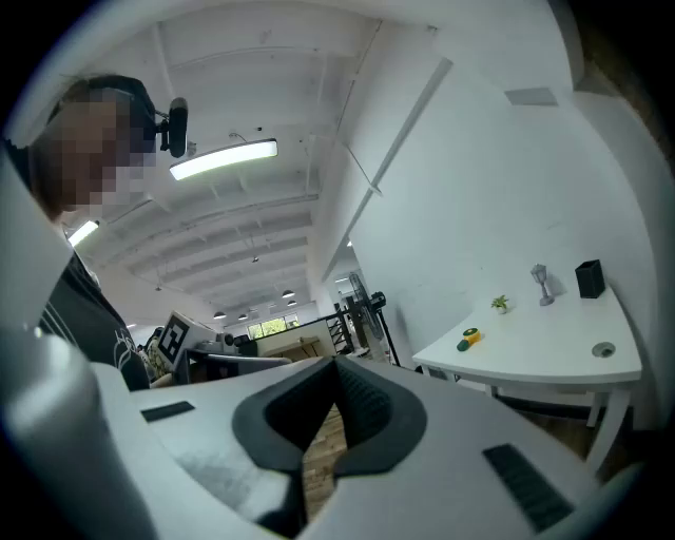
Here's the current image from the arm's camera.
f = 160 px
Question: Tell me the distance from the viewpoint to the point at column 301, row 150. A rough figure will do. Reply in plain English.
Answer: I'd say 7 feet.

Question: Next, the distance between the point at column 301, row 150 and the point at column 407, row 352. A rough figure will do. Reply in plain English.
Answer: Just about 10 feet.

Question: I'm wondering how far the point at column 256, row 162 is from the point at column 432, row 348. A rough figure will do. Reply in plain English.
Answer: I'd say 10 feet.

